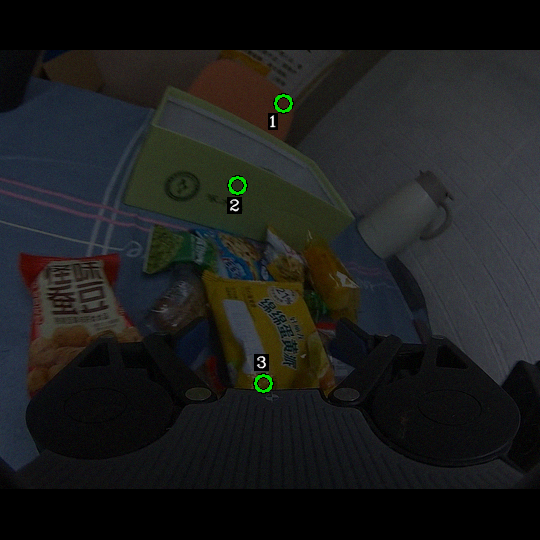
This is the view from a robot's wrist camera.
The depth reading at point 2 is twenty-five centimetres.
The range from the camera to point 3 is fourteen centimetres.
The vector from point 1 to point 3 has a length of eighty-one centimetres.
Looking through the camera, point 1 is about seventy centimetres away.
